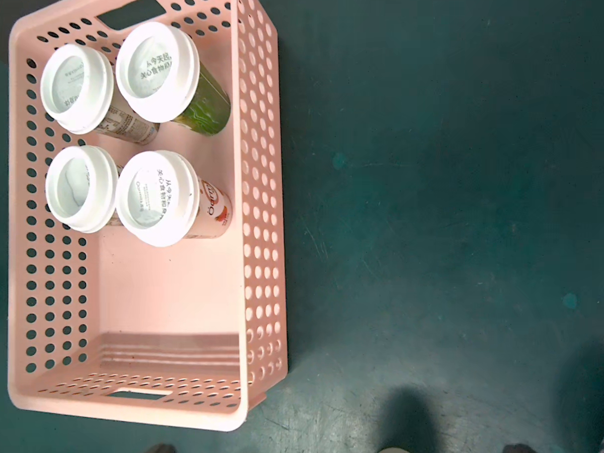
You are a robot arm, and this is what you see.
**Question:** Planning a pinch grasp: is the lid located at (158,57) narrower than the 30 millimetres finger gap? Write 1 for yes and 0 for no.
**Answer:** 0

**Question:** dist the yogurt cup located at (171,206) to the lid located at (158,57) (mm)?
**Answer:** roughly 126 millimetres

